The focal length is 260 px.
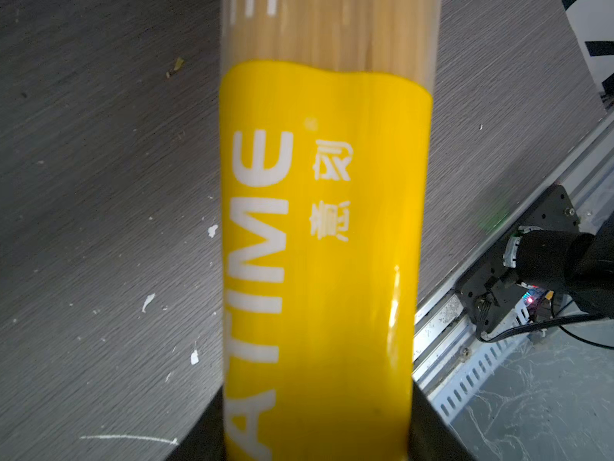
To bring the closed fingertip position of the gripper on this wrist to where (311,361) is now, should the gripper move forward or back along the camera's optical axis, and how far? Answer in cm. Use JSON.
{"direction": "back", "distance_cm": 4.3}

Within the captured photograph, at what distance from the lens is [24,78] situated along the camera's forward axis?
0.650ft

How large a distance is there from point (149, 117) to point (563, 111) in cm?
49.6

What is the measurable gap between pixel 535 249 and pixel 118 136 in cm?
41.6

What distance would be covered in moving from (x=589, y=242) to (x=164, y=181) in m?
0.39

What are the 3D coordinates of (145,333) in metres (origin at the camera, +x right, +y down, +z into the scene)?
(-0.136, 0.081, 0.227)

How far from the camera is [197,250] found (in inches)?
9.14

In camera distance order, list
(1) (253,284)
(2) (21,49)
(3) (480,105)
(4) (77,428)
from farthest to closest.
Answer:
(3) (480,105) → (4) (77,428) → (2) (21,49) → (1) (253,284)

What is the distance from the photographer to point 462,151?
292 millimetres

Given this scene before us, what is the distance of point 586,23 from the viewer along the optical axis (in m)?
0.36

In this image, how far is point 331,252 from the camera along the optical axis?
0.179 feet

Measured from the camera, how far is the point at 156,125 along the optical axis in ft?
0.72

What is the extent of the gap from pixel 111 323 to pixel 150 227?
79mm

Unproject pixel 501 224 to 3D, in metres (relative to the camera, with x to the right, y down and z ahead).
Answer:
(0.243, -0.008, 0.309)

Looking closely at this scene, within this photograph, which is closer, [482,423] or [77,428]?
[77,428]

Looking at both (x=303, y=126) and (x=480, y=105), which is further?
(x=480, y=105)

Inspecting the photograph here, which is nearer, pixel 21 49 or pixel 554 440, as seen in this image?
pixel 21 49

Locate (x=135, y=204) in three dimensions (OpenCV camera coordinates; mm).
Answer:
(-142, -21, 220)

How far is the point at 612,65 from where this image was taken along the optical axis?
0.36m

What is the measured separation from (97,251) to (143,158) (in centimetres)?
7.9

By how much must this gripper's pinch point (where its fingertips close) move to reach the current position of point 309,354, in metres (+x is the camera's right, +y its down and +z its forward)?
(-0.003, -0.024, -0.043)

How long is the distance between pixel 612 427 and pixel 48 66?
76.9cm

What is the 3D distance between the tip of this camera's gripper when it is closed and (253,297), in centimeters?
5.6

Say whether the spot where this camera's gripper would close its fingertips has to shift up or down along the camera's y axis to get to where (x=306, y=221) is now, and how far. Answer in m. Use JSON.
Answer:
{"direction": "up", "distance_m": 0.049}

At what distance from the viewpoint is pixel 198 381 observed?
9.41 inches

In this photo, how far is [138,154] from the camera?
0.22m

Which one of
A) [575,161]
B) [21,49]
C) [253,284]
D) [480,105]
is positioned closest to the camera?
[253,284]
